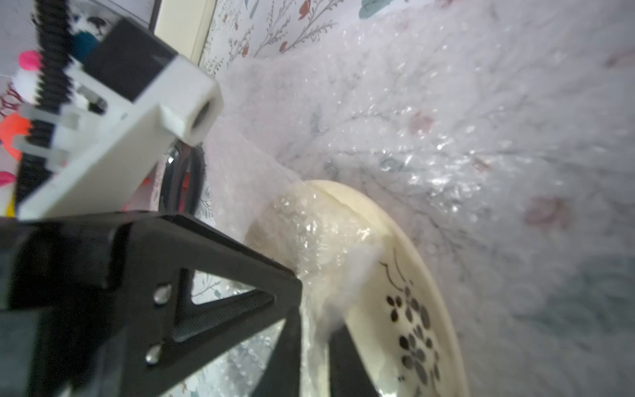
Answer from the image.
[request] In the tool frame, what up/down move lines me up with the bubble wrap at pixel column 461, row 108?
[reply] 7.6 cm up.
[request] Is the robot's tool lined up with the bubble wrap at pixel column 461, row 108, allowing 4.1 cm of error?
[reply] Nope.
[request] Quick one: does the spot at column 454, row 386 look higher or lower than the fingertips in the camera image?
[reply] Lower.
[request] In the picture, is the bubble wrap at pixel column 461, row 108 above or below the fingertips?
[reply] Above.
